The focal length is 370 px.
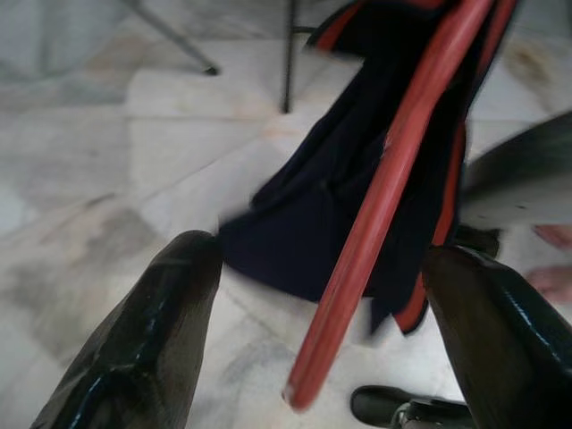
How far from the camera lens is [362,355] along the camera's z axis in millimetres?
692

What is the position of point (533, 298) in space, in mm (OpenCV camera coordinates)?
(45, 15, 67)

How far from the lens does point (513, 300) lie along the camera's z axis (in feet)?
0.22

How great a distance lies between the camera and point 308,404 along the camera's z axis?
112mm

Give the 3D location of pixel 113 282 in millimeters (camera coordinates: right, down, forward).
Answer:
(-366, 138, 748)

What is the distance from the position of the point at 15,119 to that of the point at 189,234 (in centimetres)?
104.1

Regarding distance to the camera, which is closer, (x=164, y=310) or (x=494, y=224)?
(x=164, y=310)

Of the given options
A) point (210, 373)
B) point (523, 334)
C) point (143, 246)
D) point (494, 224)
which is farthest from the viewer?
point (143, 246)

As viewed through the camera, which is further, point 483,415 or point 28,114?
point 28,114

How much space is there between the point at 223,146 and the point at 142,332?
828 mm

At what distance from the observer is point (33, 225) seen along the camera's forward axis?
0.80 metres

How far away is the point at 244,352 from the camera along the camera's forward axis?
0.70m

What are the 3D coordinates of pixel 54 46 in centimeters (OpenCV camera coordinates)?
(-61.6, -44.4, 93.6)

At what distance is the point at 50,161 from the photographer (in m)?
0.85

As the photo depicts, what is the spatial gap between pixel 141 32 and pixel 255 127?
0.43 m

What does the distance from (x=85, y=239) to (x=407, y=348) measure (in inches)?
27.94

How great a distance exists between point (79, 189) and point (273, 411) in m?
0.64

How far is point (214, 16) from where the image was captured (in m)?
0.97

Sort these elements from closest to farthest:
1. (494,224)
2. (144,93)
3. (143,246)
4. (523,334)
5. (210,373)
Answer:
1. (523,334)
2. (494,224)
3. (210,373)
4. (143,246)
5. (144,93)

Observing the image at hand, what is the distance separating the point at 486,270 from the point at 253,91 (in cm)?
89.2

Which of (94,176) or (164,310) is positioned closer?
(164,310)

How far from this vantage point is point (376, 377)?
67.8 centimetres

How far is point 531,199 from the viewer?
1.007 ft
